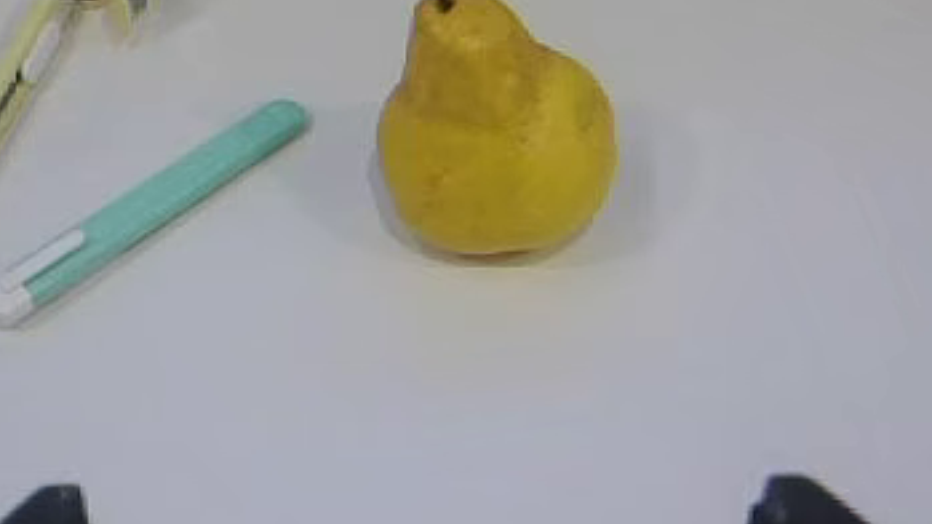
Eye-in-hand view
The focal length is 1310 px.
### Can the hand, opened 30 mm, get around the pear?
No

